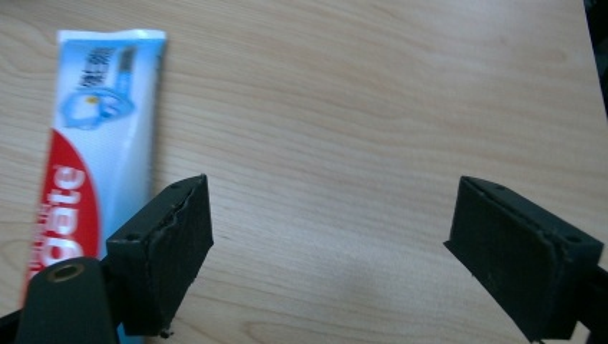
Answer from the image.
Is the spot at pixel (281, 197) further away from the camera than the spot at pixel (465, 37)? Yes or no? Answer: No.
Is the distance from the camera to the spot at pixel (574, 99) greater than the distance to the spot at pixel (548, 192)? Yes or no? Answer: Yes.
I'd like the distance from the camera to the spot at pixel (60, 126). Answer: 14 cm.
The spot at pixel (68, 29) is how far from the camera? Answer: 20 cm.
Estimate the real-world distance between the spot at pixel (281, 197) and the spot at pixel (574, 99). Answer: 20 cm.
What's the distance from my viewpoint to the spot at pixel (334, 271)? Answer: 15 cm.
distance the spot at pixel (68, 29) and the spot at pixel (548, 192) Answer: 31 cm.
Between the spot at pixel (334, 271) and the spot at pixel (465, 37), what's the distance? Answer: 19 cm.
